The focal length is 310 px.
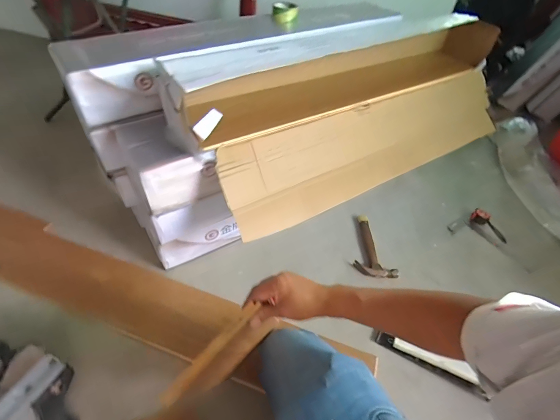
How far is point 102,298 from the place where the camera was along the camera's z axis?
0.900 m

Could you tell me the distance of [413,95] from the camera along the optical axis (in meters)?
1.103

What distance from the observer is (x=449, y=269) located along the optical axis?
3.733 ft

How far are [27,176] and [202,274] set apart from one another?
112.0cm

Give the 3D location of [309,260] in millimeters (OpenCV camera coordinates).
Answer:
(102, 176, 1061)

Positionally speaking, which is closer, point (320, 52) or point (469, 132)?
point (320, 52)

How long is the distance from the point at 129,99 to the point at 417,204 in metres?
1.111

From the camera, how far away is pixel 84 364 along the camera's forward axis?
31.62 inches

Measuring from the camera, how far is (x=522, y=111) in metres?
1.912

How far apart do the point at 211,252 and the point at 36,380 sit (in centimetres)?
54.0

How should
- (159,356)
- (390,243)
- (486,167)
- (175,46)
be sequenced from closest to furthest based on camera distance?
(159,356)
(175,46)
(390,243)
(486,167)

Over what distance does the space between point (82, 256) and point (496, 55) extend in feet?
8.627

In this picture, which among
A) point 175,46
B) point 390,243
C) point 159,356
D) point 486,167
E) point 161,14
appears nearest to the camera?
point 159,356

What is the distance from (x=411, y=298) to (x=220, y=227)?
2.347ft

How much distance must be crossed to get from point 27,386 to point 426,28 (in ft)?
5.331

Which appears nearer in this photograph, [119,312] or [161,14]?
[119,312]

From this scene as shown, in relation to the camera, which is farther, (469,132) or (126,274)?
(469,132)

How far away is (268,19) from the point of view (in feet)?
3.515

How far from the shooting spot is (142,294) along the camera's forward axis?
94.2 cm

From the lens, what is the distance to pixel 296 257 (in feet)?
3.487

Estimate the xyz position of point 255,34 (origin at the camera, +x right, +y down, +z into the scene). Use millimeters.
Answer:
(-85, -610, 1071)

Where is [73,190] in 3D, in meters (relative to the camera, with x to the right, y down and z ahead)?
(-1.087, -0.102, 1.606)

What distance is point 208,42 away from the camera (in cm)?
104.8
